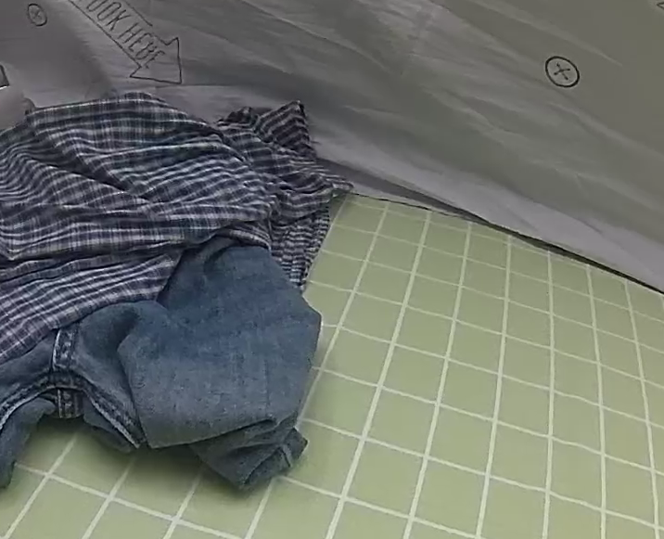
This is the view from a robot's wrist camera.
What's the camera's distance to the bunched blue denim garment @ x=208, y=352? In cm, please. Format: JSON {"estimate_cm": 39.8}
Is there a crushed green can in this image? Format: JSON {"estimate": false}
